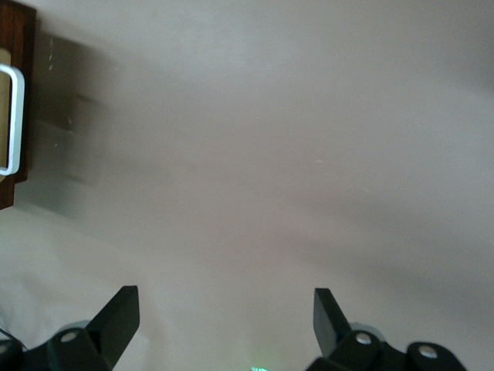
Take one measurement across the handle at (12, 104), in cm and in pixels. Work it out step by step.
Actual size ≈ 16.2 cm
Endpoints: (12, 66), (12, 174)
Size in pixels = 174 − 66 = 108 px
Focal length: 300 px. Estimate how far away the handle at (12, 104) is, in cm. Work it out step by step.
Depth = focal length × actual size / size in pixels = 300 × 16.2 / 108 = 45.0 cm
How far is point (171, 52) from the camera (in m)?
0.520
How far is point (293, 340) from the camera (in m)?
0.615
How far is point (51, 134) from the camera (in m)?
0.608
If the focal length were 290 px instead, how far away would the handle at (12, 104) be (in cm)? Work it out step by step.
Depth = focal length × actual size / size in pixels = 290 × 16.2 / 108 = 43.5 cm
